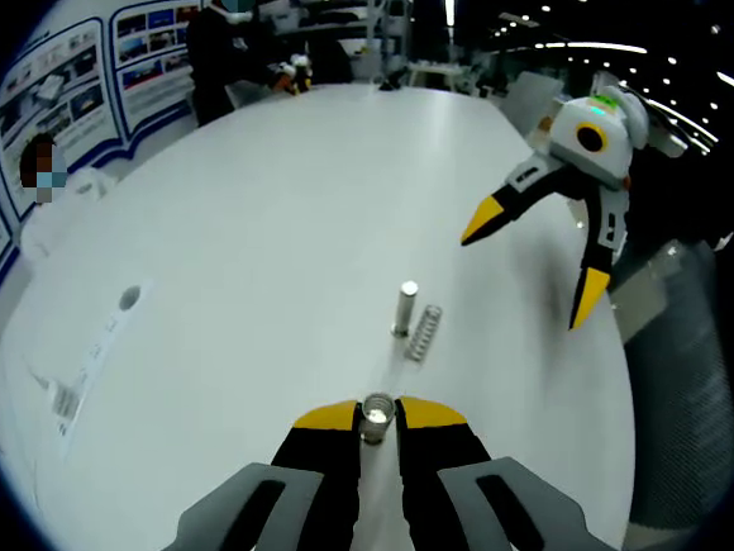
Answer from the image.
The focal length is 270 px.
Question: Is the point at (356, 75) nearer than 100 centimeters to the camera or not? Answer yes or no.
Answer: No

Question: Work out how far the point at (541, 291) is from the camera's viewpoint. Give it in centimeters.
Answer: I'd estimate 25.7 centimeters.

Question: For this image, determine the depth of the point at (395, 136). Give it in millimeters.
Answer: Maybe 573 millimeters.

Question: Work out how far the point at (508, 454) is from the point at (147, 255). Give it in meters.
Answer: I'd say 0.483 meters.

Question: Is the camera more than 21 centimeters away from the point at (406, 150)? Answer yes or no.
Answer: Yes

